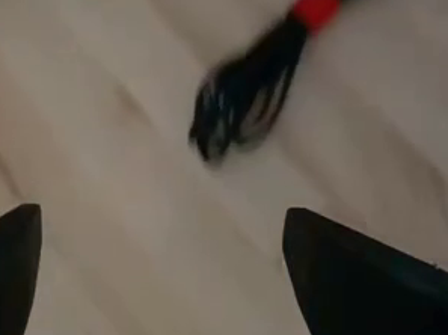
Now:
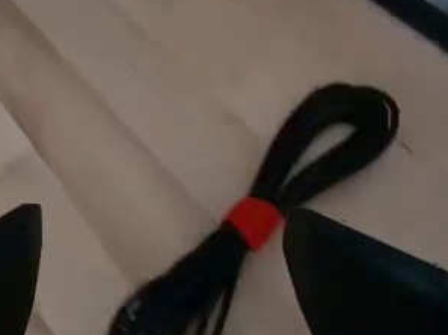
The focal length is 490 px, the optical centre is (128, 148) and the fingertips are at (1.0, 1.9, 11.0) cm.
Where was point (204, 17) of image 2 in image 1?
out of view
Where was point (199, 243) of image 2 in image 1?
[263, 37]
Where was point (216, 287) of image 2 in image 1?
[279, 65]
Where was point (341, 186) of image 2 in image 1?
out of view
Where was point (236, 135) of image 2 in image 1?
out of view
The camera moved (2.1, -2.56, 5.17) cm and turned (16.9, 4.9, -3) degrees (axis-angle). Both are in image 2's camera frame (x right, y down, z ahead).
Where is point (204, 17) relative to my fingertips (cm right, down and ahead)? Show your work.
Match in image 1: out of view, so can't triangulate
Depth by eye ≈ 29.0 cm
Right of the camera = (x − centre x) × depth / focal length = (204 − 128) × 29.0 / 490 = 4.5 cm
Down from the camera = (y − centre y) × depth / focal length = (17 − 148) × 29.0 / 490 = -7.8 cm
Offset = (right, down, depth) − fingertips = (4.5, -7.8, 29.0) − (1.0, 1.9, 11.0) = (3.5, -9.7, 18.0) cm
Between the fingers? no
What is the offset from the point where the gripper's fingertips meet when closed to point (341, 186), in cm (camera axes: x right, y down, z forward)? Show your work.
Match in image 1: out of view, so can't triangulate
Depth by eye ≈ 23.7 cm
Right of the camera = (x − centre x) × depth / focal length = (341 − 128) × 23.7 / 490 = 10.3 cm
Down from the camera = (y − centre y) × depth / focal length = (186 − 148) × 23.7 / 490 = 1.8 cm
Offset = (right, down, depth) − fingertips = (10.3, 1.8, 23.7) − (1.0, 1.9, 11.0) = (9.3, -0.1, 12.7) cm
Between the fingers? no
